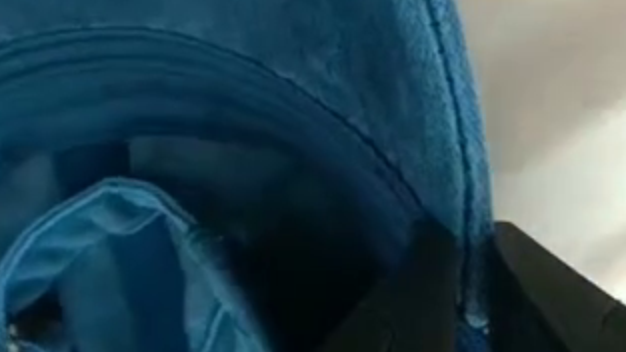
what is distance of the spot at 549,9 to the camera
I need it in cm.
Close to 12.3 cm.
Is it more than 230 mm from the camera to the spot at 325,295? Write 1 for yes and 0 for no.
0
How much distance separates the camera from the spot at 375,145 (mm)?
Somewhere near 132 mm.
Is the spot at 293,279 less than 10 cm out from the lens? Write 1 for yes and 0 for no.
0
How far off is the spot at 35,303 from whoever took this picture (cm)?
Roughly 17.3 cm from the viewpoint.
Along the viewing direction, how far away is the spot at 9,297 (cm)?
Around 17.1 cm.
